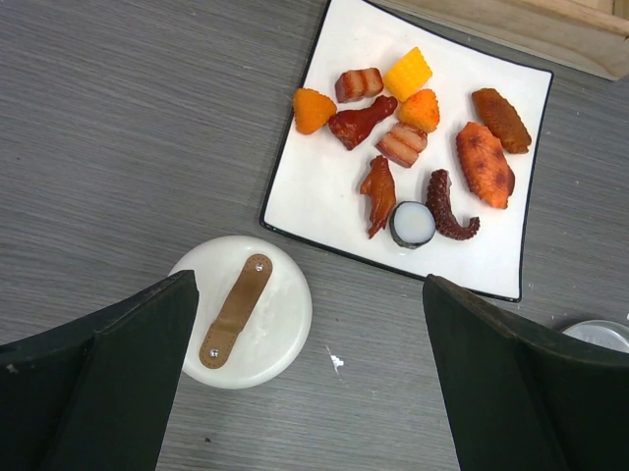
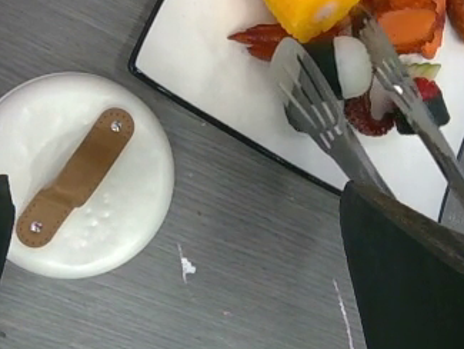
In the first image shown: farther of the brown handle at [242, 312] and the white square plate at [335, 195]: The white square plate
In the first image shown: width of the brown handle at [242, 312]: 1.7 cm
